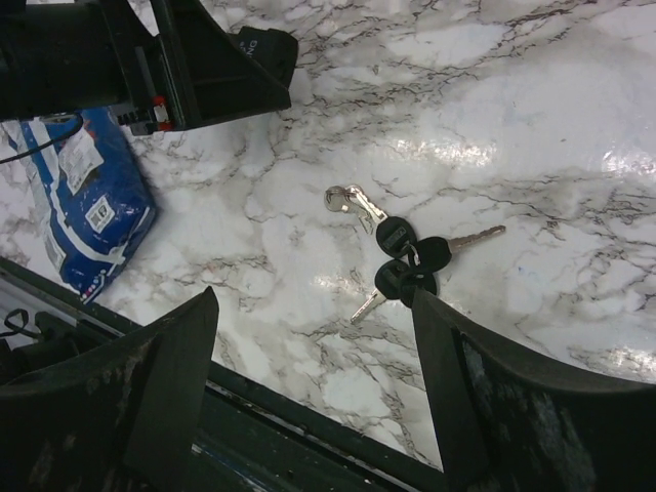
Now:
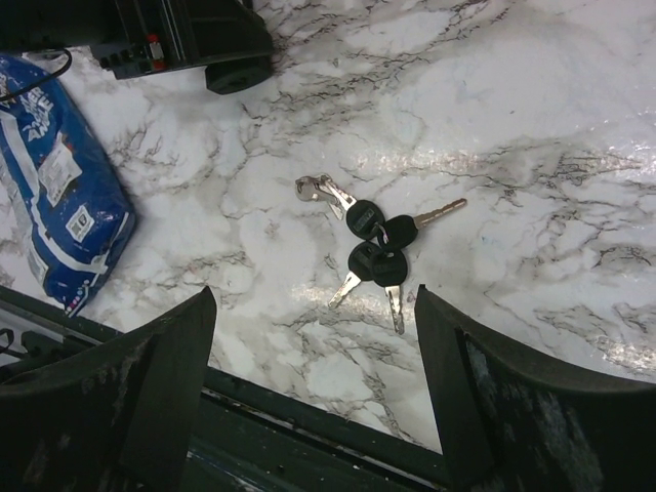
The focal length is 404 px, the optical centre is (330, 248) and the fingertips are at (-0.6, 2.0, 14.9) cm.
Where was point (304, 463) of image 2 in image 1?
[315, 471]
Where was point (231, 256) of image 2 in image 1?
[252, 259]
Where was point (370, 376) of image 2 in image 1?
[389, 395]
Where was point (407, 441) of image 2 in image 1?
[422, 462]
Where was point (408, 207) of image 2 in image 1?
[442, 229]
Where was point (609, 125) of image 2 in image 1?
out of view
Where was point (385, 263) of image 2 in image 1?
[414, 285]
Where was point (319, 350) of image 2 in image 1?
[337, 362]
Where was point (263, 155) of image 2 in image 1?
[292, 159]
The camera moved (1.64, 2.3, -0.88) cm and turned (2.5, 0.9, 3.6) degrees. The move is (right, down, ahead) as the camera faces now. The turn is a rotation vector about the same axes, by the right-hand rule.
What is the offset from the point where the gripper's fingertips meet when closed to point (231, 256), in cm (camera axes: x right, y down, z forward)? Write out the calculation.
In image 1: (252, 259)
Lens distortion: small
Corrected for the turn = (252, 259) rotated by (-2.5, -0.9, -3.6) degrees = (247, 282)
Shift in y = 282 - 256 = 26 px
Pixels from centre = 282 - 248 = 34 px
Depth = (focal length · move down - pixels from centre · move ahead) / shift = (404 · 2.3 - 34 · (-0.88)) / 26 = (929.2 - (-29.92)) / 26 = 959.12 / 26 = 36.9 cm
Right of the camera = (x - centre x) · depth / focal length = (231 - 330) · 36.9 / 404 = -9.0 cm
Down from the camera = (y - centre y) · depth / focal length = (256 - 248) · 36.9 / 404 = 0.7 cm
From the fingertips = (right, down, depth) - fingertips = (-9.0, 0.7, 36.9) - (-0.6, 2.0, 14.9) = (-8.4, -1.3, 22.0) cm
Between the fingers? no
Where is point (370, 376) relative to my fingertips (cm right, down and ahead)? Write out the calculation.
In image 1: (389, 395)
Lens distortion: small
Corrected for the turn = (389, 395) rotated by (-2.5, -0.9, -3.6) degrees = (393, 411)
Shift in y = 411 - 376 = 35 px
Pixels from centre = 411 - 248 = 163 px
Depth = (focal length · move down - pixels from centre · move ahead) / shift = (404 · 2.3 - 163 · (-0.88)) / 35 = (929.2 - (-143.44)) / 35 = 1072.64 / 35 = 30.6 cm
Right of the camera = (x - centre x) · depth / focal length = (370 - 330) · 30.6 / 404 = 3.0 cm
Down from the camera = (y - centre y) · depth / focal length = (376 - 248) · 30.6 / 404 = 9.7 cm
From the fingertips = (right, down, depth) - fingertips = (3.0, 9.7, 30.6) - (-0.6, 2.0, 14.9) = (3.6, 7.7, 15.7) cm
Between the fingers? no
